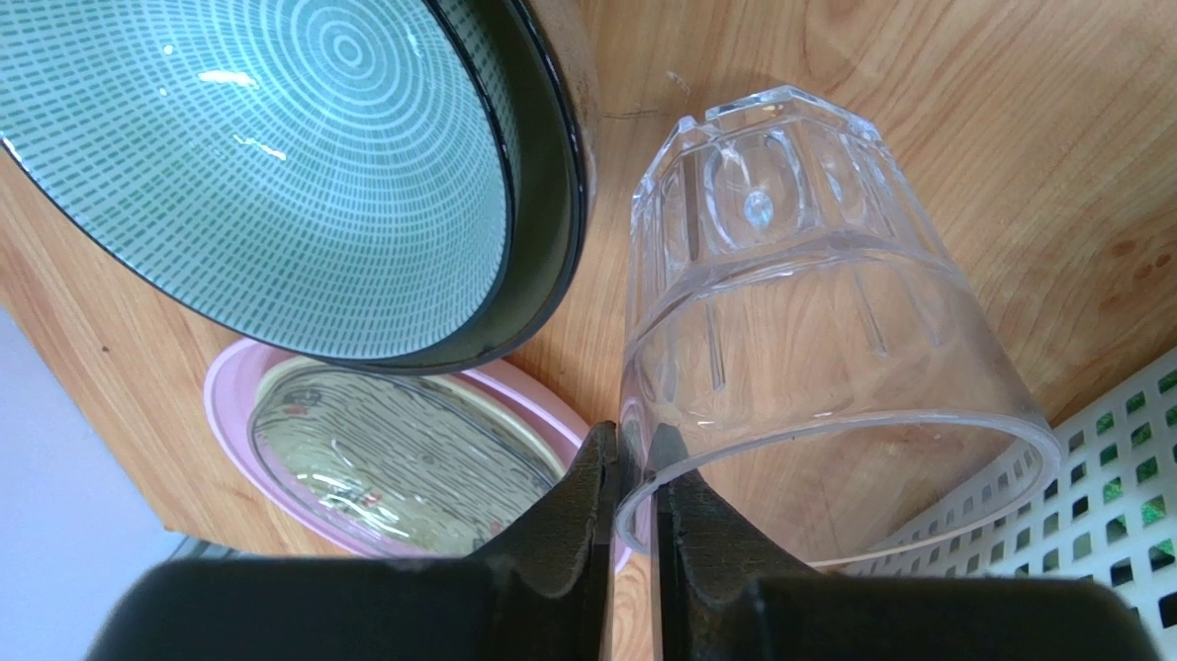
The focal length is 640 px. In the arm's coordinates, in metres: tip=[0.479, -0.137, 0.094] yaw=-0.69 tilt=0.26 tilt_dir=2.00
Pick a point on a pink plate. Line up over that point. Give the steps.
Pink plate: at (248, 359)
Spot straight below the gripper: (699, 256)
Offset right in the picture ≈ -0.171 m
Offset up in the picture ≈ -0.058 m
Picture right, in the arm's axes = (cos(yaw), sin(yaw)) = (cos(-0.69), sin(-0.69)) = (0.771, -0.637)
Picture up, in the arm's axes = (-sin(yaw), cos(yaw)) = (0.637, 0.771)
Move = offset right * picture right + offset up * picture up = -0.171 * (0.771, -0.637) + (-0.058) * (0.637, 0.771) = (-0.169, 0.064) m
Goal = tip + move = (0.479, -0.137) + (-0.169, 0.064) = (0.310, -0.073) m
Distance to move = sqrt((-0.169)^2 + 0.064^2) = 0.181 m
Lined up before moving (within 0.02 m)? 0.181 >= 0.02, so no
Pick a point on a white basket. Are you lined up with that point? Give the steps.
White basket: at (1144, 522)
Spot straight below the gripper: (699, 256)
Offset right in the picture ≈ 0.120 m
Offset up in the picture ≈ -0.016 m
Picture right, in the arm's axes = (cos(yaw), sin(yaw)) = (cos(-0.69), sin(-0.69)) = (0.771, -0.637)
Picture up, in the arm's axes = (-sin(yaw), cos(yaw)) = (0.637, 0.771)
Move = offset right * picture right + offset up * picture up = 0.120 * (0.771, -0.637) + (-0.016) * (0.637, 0.771) = (0.082, -0.089) m
Goal = tip + move = (0.479, -0.137) + (0.082, -0.089) = (0.561, -0.226) m
Distance to move = sqrt(0.082^2 + (-0.089)^2) = 0.121 m
Lined up (within 0.02 m)? 0.121 >= 0.02, so no
